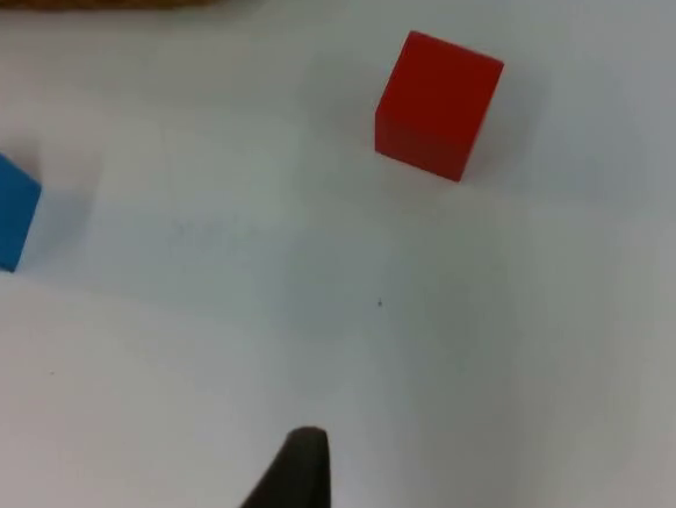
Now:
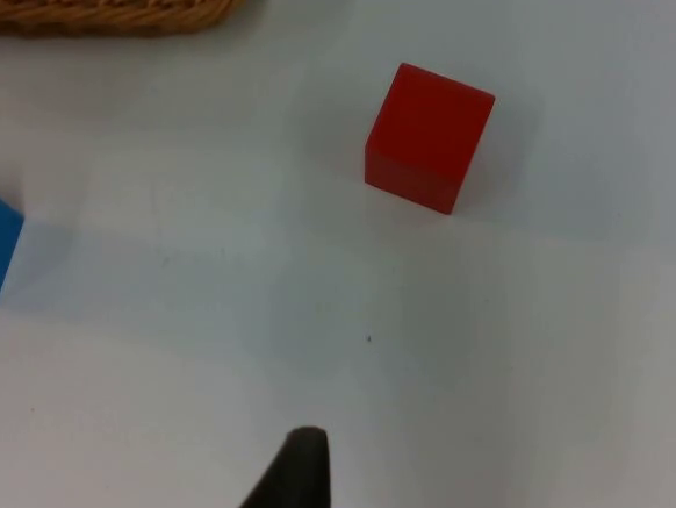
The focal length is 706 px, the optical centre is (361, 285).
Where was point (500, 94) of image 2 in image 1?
[507, 61]
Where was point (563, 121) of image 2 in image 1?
[572, 88]
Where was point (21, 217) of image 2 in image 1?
[38, 187]
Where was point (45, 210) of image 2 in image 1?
[61, 181]
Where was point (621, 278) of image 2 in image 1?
[629, 243]
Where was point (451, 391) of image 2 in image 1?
[460, 354]
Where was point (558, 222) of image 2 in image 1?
[566, 188]
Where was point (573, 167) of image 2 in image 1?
[581, 134]
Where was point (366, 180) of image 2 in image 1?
[376, 149]
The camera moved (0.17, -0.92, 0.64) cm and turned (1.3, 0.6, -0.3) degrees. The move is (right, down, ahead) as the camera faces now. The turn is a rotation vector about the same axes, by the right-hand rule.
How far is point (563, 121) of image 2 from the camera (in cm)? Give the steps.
Match in image 1: (572, 88)
Lens distortion: small
Corrected for the turn = (572, 88) rotated by (-1.3, -0.6, 0.3) degrees = (564, 107)
Parallax in y = 107 - 121 = -14 px
Pixels from centre = 107 - 285 = -178 px
Depth = (focal length * move down - pixels from centre * move ahead) / parallax = (706 * (-0.92) - (-178) * 0.64) / (-14) = (-649.52 - (-113.92)) / (-14) = -535.6 / (-14) = 38.3 cm
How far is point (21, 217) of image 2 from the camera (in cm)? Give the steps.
Match in image 1: (38, 187)
Lens distortion: small
Corrected for the turn = (38, 187) rotated by (-1.3, -0.6, 0.3) degrees = (30, 201)
Parallax in y = 201 - 217 = -16 px
Pixels from centre = 201 - 285 = -84 px
Depth = (focal length * move down - pixels from centre * move ahead) / parallax = (706 * (-0.92) - (-84) * 0.64) / (-16) = (-649.52 - (-53.76)) / (-16) = -595.76 / (-16) = 37.2 cm
